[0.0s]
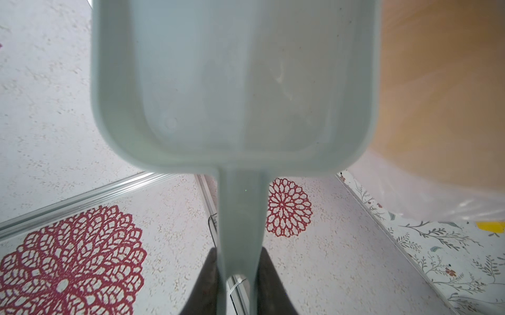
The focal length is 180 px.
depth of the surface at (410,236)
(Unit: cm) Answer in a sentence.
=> The estimated depth of the surface at (410,236) from the camera is 36.4 cm.
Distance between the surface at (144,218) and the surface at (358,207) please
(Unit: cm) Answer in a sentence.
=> The distance separating the surface at (144,218) and the surface at (358,207) is roughly 61.5 cm.
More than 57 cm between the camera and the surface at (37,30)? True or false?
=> false
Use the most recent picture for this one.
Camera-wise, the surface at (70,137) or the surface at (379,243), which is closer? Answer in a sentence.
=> When the surface at (70,137) and the surface at (379,243) are compared by distance to the camera, the closer is the surface at (70,137).
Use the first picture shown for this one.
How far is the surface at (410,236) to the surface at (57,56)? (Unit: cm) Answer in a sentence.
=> As the crow flies, the surface at (410,236) to the surface at (57,56) is 72.7 cm.
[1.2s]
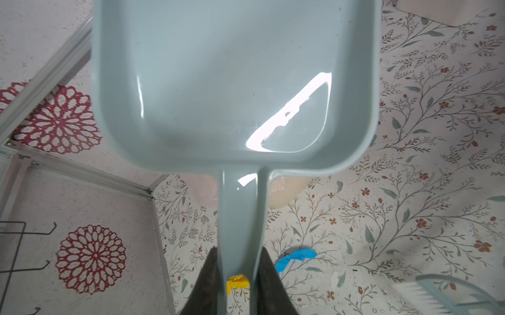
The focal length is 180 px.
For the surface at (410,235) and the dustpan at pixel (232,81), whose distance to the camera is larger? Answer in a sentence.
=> Of the pair the surface at (410,235) and the dustpan at pixel (232,81), the one farther out is the surface at (410,235).
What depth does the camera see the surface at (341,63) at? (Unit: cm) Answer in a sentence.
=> The camera sees the surface at (341,63) at a depth of 9.0 cm.
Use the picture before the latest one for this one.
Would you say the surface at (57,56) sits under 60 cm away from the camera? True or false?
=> true
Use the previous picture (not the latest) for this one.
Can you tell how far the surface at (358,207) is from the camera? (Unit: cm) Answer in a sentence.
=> The estimated depth of the surface at (358,207) from the camera is 51.4 cm.
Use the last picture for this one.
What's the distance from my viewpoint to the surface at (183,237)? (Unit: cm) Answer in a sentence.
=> The estimated depth of the surface at (183,237) from the camera is 56.4 cm.
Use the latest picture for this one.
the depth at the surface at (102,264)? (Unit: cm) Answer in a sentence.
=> From the lens, the surface at (102,264) is about 47.6 cm away.
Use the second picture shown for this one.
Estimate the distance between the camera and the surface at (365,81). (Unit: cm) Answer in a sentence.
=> Looking through the camera, the surface at (365,81) is about 8.0 cm away.
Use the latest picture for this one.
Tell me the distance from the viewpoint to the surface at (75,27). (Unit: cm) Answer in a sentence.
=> The distance between the lens and the surface at (75,27) is 36.2 cm.
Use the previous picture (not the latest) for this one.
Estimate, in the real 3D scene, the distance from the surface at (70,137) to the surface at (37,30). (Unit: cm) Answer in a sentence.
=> The actual distance between the surface at (70,137) and the surface at (37,30) is close to 20.1 cm.
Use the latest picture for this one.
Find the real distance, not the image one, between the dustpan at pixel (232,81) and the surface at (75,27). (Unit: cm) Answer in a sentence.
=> The dustpan at pixel (232,81) and the surface at (75,27) are 47.7 cm apart.
